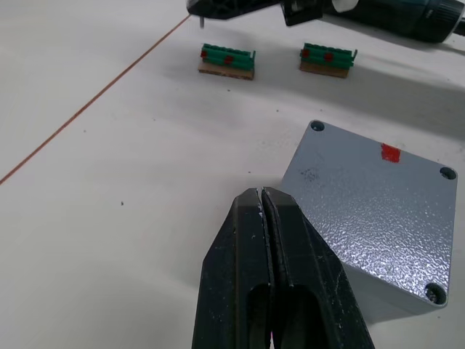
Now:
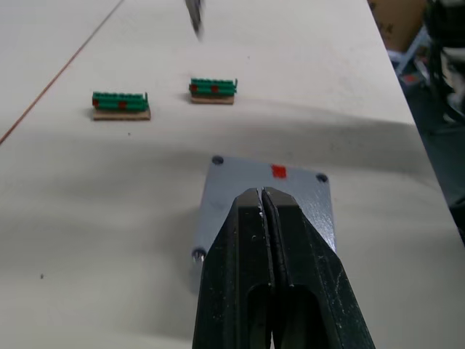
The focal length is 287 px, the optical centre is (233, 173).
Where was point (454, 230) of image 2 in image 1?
out of view
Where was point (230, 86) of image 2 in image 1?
[347, 57]
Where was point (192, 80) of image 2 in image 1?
[306, 45]
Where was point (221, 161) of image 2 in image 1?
[321, 128]
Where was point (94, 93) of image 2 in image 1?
[205, 45]
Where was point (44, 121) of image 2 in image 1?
[155, 65]
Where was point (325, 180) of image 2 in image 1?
[452, 178]
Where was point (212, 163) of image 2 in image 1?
[310, 129]
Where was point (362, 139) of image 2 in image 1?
out of view
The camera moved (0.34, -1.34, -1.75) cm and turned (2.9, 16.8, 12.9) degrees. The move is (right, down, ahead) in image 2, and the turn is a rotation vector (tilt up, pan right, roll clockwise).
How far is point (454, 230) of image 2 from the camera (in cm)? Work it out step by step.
In image 1: out of view, so can't triangulate
Estimated depth ≈ 24.0 cm
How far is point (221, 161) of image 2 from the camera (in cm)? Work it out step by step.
In image 1: (321, 128)
Lens distortion: small
Without the rotation = (321, 128) rotated by (-2.9, -16.8, -12.9) degrees = (225, 136)
Disparity in y = 136 − 161 = -25 px
Pixels from centre = 136 − 173 = -37 px
Depth = (focal length × move down − pixels from centre × move ahead) ÷ disparity = (287 × (-1.34) − (-37) × (-1.75)) ÷ (-25) = (-384.58 − 64.75) ÷ (-25) = -449.33 ÷ (-25) = 18.0 cm
